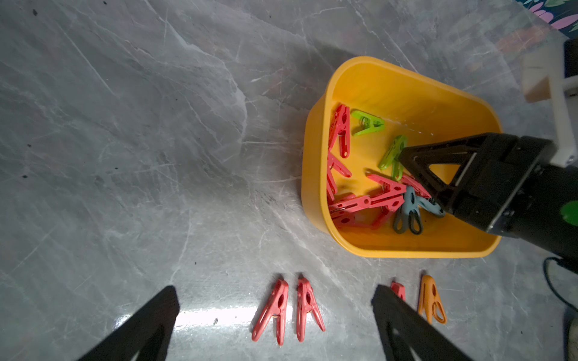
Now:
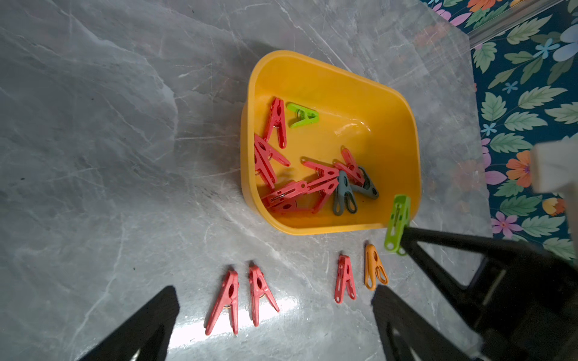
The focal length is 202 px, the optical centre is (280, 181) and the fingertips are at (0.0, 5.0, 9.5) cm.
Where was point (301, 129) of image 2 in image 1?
[364, 138]
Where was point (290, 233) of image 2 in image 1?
[347, 248]
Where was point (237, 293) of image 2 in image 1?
[286, 304]
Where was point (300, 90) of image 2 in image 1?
[369, 97]
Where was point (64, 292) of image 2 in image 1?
[138, 275]
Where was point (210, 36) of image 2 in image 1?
[284, 41]
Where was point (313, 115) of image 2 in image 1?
[379, 123]
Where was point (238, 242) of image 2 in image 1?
[291, 251]
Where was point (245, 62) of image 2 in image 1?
[314, 68]
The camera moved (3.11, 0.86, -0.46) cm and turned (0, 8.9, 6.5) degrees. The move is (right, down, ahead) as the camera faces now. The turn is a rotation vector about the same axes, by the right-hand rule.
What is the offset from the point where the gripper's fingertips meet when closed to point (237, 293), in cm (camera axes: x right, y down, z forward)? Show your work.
Match in image 1: (286, 304)
Lens distortion: small
Corrected for the turn = (286, 304) rotated by (0, -8.9, -6.5) degrees = (269, 305)
Disparity in x = 269 - 237 = 32 px
Pixels from centre = 269 - 280 = -11 px
Depth = (focal length × move right - pixels from centre × move ahead) / disparity = (202 × 3.11 - (-11) × (-0.46)) / 32 = (628.22 - 5.06) / 32 = 623.16 / 32 = 19.5 cm
Right of the camera ≈ -4.1 cm
Down from the camera ≈ 10.1 cm
From the fingertips = (right, down, depth) - fingertips = (-4.1, 10.1, 19.5) - (0.0, 5.0, 9.5) = (-4.1, 5.1, 10.0) cm
Between the fingers? no
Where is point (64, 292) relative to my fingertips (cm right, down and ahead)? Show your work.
Match in image 1: (138, 275)
Lens distortion: small
Corrected for the turn = (138, 275) rotated by (0, -8.9, -6.5) degrees = (99, 307)
Disparity in x = 99 - 64 = 35 px
Pixels from centre = 99 - 280 = -181 px
Depth = (focal length × move right - pixels from centre × move ahead) / disparity = (202 × 3.11 - (-181) × (-0.46)) / 35 = (628.22 - 83.26) / 35 = 544.96 / 35 = 15.6 cm
Right of the camera ≈ -16.7 cm
Down from the camera ≈ 8.1 cm
From the fingertips = (right, down, depth) - fingertips = (-16.7, 8.1, 15.6) - (0.0, 5.0, 9.5) = (-16.7, 3.1, 6.1) cm
Between the fingers? no
